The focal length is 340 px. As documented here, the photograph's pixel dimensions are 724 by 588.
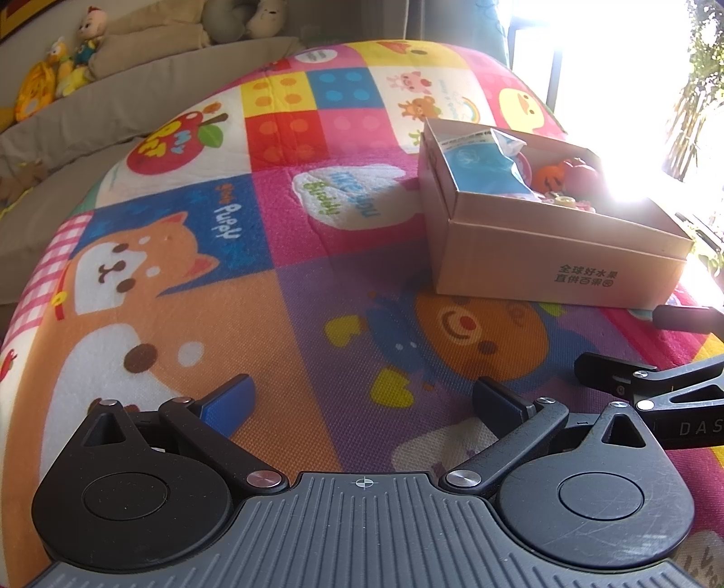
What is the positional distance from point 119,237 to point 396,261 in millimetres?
260

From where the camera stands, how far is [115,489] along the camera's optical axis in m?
0.05

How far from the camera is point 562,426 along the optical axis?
0.08m

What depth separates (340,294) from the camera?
20.6cm

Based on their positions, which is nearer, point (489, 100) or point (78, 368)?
point (78, 368)

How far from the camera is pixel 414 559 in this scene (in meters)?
0.04

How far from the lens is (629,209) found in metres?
0.24

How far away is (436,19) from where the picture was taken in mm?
889

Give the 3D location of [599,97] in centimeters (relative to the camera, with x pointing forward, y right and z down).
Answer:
(167.8, 172.1, -146.6)

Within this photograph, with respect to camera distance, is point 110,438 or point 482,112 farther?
point 482,112

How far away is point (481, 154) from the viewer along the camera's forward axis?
0.24 meters

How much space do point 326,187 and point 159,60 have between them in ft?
3.45

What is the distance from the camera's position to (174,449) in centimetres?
8.3

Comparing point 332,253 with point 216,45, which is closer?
point 332,253

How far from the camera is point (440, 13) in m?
0.89

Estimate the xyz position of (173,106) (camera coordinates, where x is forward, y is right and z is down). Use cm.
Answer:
(87.0, -63.7, -64.4)

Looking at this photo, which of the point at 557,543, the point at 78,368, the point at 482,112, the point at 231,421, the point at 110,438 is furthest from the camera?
the point at 482,112

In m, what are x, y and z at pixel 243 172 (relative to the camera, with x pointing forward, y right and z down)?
(0.357, -0.138, -0.147)

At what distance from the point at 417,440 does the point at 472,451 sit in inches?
0.98

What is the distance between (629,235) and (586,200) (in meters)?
0.14

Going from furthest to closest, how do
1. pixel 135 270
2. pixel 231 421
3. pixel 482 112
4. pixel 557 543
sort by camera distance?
pixel 482 112 → pixel 135 270 → pixel 231 421 → pixel 557 543

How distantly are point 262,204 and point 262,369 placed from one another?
0.19 m
